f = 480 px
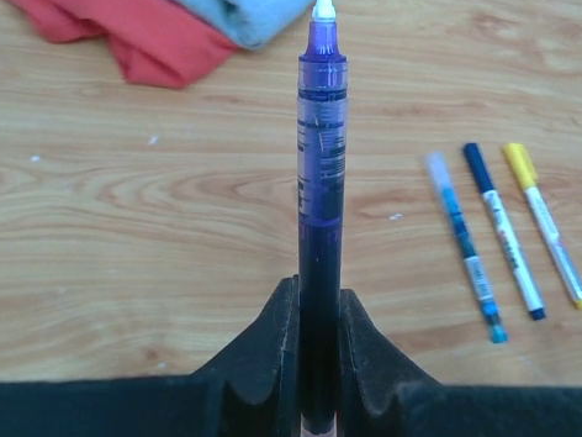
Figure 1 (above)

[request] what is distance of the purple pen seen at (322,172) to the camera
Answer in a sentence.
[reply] From the viewpoint of this photo, the purple pen seen at (322,172) is 0.095 metres away.
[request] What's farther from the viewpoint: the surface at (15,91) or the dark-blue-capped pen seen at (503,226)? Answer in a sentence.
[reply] Between the surface at (15,91) and the dark-blue-capped pen seen at (503,226), the greater distance from the camera belongs to the dark-blue-capped pen seen at (503,226).
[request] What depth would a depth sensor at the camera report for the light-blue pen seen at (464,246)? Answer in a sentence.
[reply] The distance from the camera to the light-blue pen seen at (464,246) is 0.326 metres.
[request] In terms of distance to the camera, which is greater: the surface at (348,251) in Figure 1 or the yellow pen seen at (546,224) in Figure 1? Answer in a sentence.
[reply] For the surface at (348,251) in Figure 1 versus the yellow pen seen at (546,224) in Figure 1, the deeper object is the yellow pen seen at (546,224) in Figure 1.
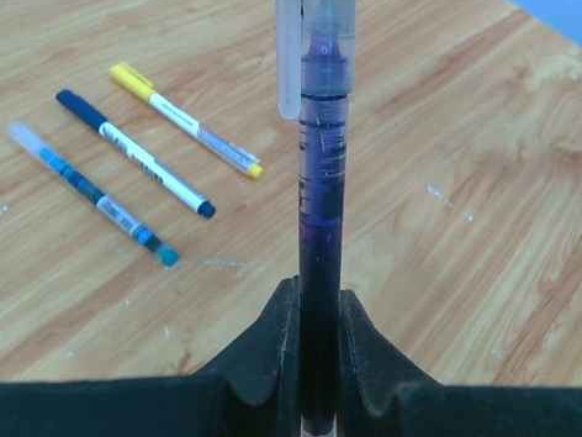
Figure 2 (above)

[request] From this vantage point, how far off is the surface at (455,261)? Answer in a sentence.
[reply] The image puts the surface at (455,261) at a depth of 0.324 metres.
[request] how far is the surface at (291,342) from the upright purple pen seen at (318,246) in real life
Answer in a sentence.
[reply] The surface at (291,342) lies at a distance from the upright purple pen seen at (318,246) of about 0.021 metres.
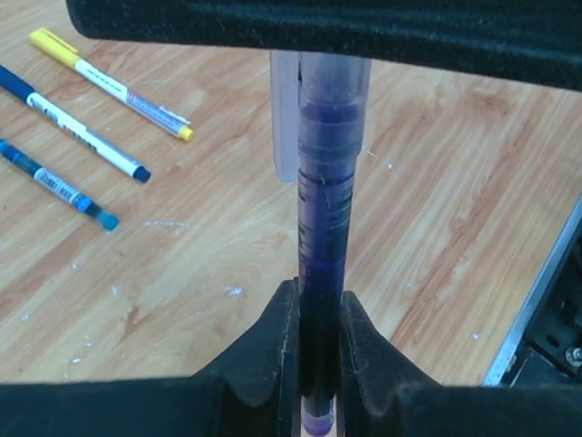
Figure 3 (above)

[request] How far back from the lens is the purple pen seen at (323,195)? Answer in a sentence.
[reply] The depth of the purple pen seen at (323,195) is 0.086 metres.
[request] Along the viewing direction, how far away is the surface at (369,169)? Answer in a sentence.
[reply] From the lens, the surface at (369,169) is about 0.380 metres away.
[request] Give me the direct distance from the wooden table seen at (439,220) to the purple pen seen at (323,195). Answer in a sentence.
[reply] The wooden table seen at (439,220) and the purple pen seen at (323,195) sit about 0.306 metres from each other.
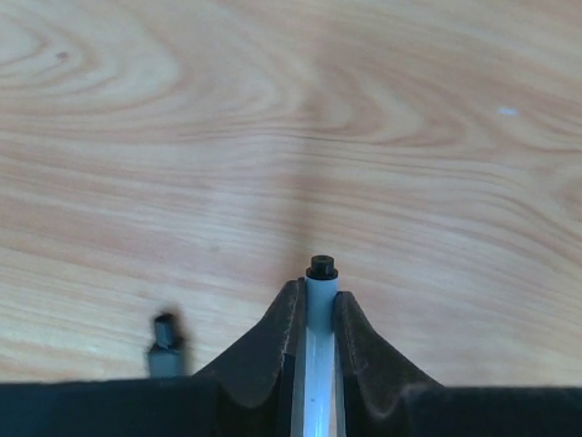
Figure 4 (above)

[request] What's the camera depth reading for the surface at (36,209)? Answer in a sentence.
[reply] The range from the camera to the surface at (36,209) is 0.185 metres.
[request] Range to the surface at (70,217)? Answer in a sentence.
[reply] The distance between the lens and the surface at (70,217) is 0.185 metres.
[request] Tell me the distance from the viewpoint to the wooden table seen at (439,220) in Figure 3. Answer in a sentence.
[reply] The distance between the lens and the wooden table seen at (439,220) in Figure 3 is 0.371 metres.
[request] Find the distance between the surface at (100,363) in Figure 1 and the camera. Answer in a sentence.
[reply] Looking through the camera, the surface at (100,363) in Figure 1 is about 0.241 metres away.
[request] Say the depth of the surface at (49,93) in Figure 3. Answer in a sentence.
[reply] Along the camera's viewing axis, the surface at (49,93) in Figure 3 is 0.360 metres out.
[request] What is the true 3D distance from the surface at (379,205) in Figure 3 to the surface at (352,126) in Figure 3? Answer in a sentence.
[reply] A straight line from the surface at (379,205) in Figure 3 to the surface at (352,126) in Figure 3 would be 0.295 metres long.
